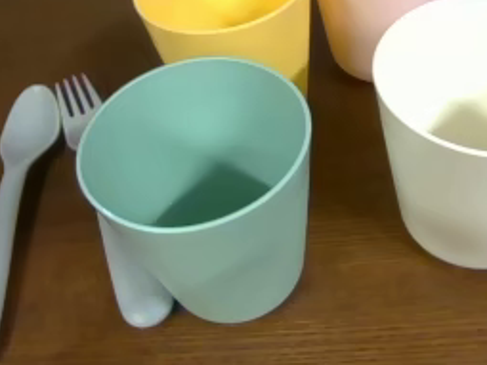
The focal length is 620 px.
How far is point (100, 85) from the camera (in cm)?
36.2
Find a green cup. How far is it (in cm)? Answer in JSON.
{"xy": [191, 157], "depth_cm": 25.4}
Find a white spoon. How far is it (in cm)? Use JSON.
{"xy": [31, 128], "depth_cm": 33.1}
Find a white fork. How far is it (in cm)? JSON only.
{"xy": [146, 300], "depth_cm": 25.3}
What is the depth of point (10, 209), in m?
0.298
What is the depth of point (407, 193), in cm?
22.3
